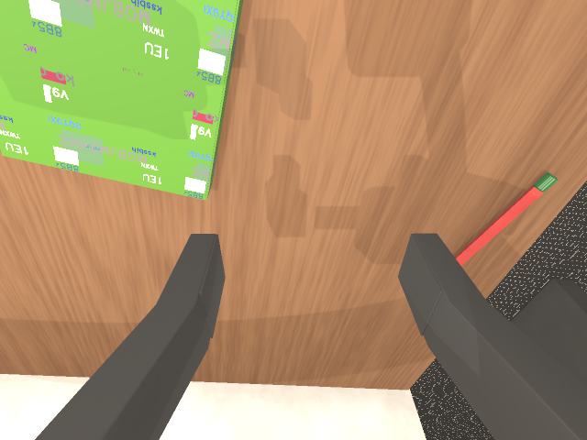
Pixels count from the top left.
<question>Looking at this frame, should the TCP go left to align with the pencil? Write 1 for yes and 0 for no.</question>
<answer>0</answer>
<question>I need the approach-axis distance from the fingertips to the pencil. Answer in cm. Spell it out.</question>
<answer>Eleven centimetres.</answer>
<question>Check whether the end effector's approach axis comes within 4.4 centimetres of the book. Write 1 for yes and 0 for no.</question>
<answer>0</answer>
